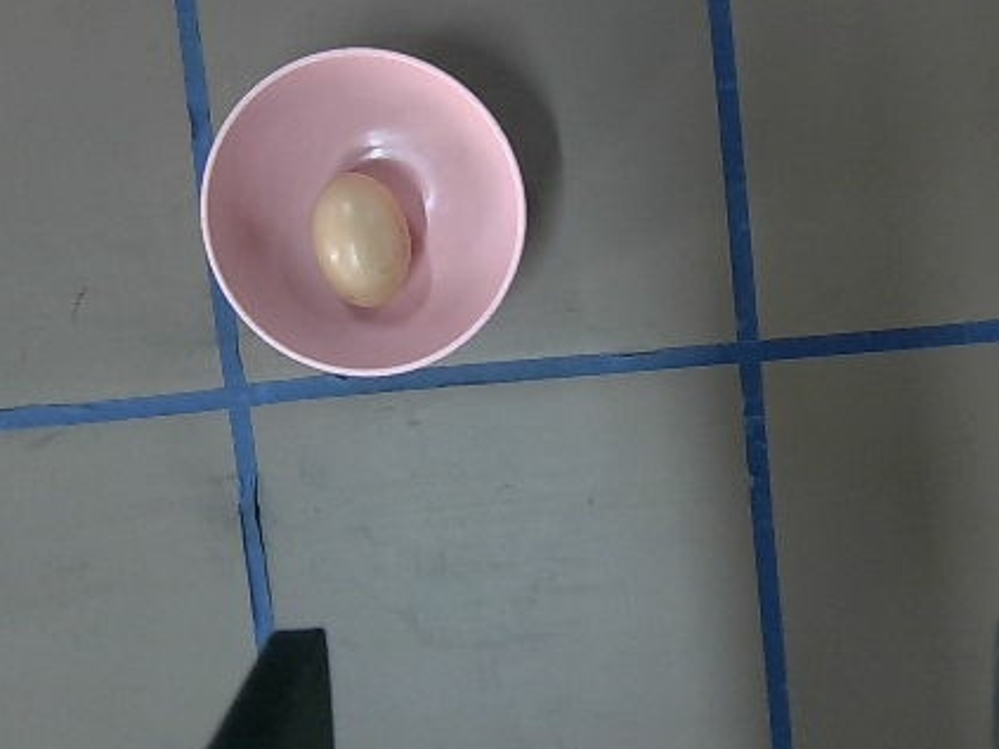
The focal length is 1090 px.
Operator: Work out how far the gripper fingertips are from the pink bowl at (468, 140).
Robot: 33.5 cm.
Operator: how much further forward from the jaw tips to the egg
Robot: 31.6 cm.
Operator: Is the egg leftward or rightward of the gripper?
Robot: Left.
Operator: What is the vertical displacement of the egg from the gripper axis in the gripper frame?
Robot: Up 3.3 cm.
